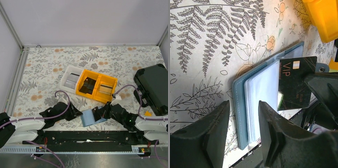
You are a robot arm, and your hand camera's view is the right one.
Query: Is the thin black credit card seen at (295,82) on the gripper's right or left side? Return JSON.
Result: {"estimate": "right"}
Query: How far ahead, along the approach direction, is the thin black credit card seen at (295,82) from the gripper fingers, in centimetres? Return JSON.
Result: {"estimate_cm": 5.8}
